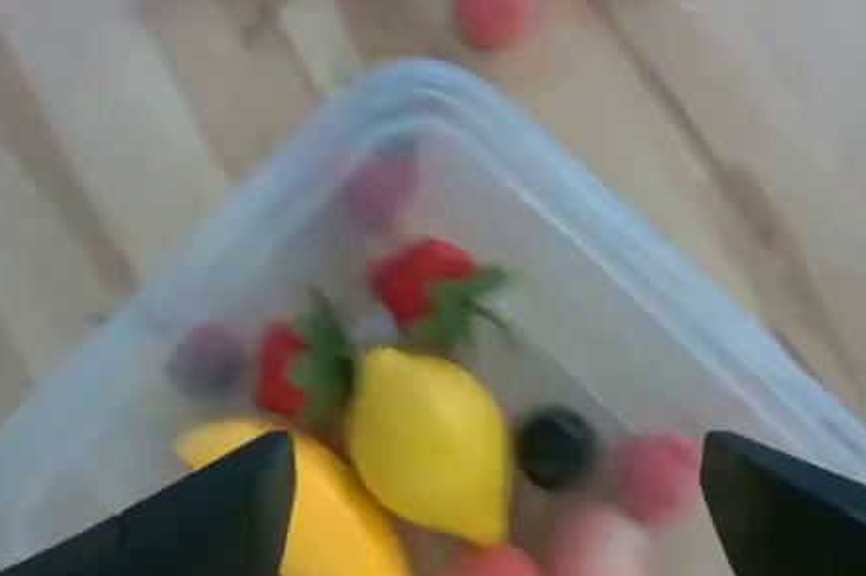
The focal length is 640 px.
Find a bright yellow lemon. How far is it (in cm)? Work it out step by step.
Location: (430, 445)
Opposite edges: (345, 424), (511, 465)
Size in the image = sqrt((511 - 345)**2 + (465 - 424)**2) = 171 px
Physical size ~ 4.7 cm
Distance = focal length * physical size / size in the image = 640 * 4.7 / 171 = 17.6 cm
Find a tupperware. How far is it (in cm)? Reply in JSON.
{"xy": [87, 447], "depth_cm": 20.6}
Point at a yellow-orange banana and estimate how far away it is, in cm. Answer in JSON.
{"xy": [319, 555], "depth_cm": 16.8}
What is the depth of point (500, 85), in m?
0.218
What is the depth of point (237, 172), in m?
0.215
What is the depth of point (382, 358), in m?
0.170
